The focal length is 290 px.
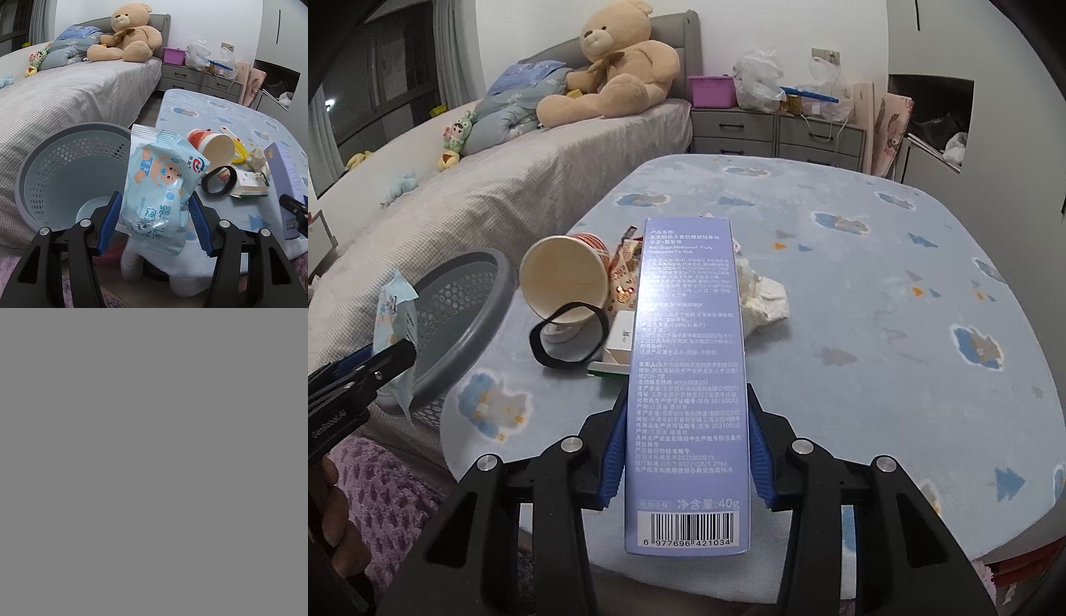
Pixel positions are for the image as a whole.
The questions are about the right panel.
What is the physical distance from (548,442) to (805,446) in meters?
0.17

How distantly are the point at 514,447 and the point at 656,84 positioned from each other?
5.046ft

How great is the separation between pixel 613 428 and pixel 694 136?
64.58 inches

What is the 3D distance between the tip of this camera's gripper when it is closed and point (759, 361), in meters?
0.10

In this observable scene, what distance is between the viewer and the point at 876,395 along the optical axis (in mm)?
178

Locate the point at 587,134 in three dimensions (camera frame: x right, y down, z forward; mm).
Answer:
(-296, -545, 709)

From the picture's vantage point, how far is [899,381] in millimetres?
182

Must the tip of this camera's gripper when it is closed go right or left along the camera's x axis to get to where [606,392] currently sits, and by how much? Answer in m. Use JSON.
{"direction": "left", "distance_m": 0.059}

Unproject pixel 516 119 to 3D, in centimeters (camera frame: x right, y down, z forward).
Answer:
(-92.9, -107.0, 110.1)

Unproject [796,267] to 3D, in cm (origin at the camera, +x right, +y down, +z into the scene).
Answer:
(11.3, -5.2, 28.4)

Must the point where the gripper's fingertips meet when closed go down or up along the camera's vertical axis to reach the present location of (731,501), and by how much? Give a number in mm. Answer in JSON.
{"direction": "down", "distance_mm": 23}

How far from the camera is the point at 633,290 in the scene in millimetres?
246

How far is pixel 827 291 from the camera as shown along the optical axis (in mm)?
255

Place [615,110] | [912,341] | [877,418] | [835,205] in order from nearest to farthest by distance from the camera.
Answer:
[877,418] → [912,341] → [835,205] → [615,110]

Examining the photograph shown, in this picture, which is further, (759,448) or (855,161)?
(855,161)

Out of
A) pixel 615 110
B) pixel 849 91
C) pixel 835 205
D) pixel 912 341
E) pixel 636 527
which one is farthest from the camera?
pixel 849 91

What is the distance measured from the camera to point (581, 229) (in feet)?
1.21

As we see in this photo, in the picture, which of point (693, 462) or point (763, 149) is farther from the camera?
point (763, 149)

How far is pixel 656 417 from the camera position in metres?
0.10

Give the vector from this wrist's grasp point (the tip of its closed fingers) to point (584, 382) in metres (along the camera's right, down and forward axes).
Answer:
(-0.078, 0.012, 0.075)

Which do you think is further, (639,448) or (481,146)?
(481,146)

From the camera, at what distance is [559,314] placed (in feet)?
0.68

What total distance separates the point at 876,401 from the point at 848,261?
0.17 metres

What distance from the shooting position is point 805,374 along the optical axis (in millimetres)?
198

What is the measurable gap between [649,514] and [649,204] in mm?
405

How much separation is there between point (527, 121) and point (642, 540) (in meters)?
1.83

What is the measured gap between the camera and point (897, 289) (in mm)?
252
